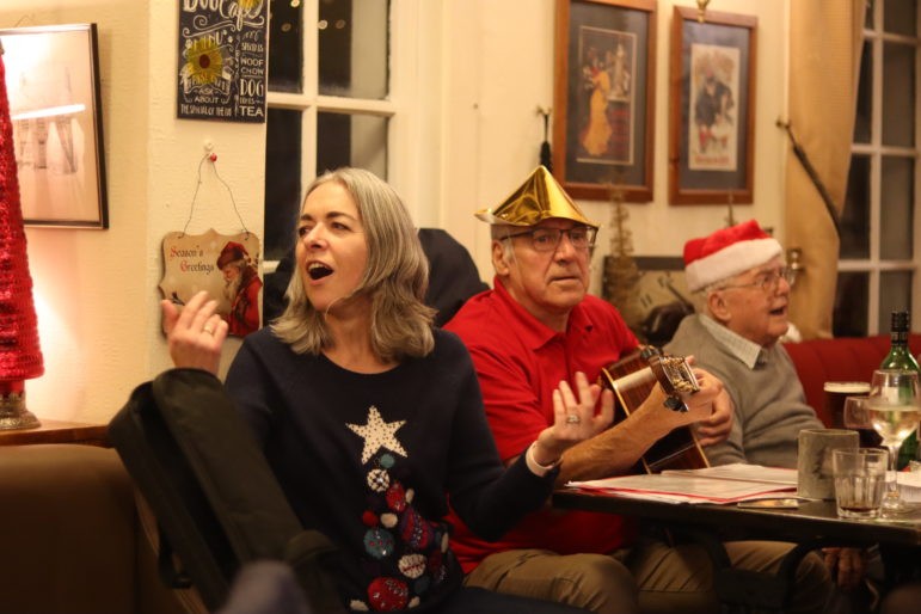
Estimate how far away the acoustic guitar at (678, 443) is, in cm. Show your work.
Opposite edges: (642, 347), (660, 472)
Actual span ≈ 30.3 cm
Span in the image = √((660 - 642)² + (472 - 347)²) = 126 px
Focal length ≈ 1290 px
Distance = focal length · actual span / span in the image = 1290 · 30.3 / 126 = 310.2 cm
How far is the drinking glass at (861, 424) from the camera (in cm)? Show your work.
Opposite edges: (851, 396), (867, 447)
Actual span ≈ 12.4 cm
Span in the image = √((867 - 851)² + (447 - 396)²) = 53 px
Distance = focal length · actual span / span in the image = 1290 · 12.4 / 53 = 301.8 cm
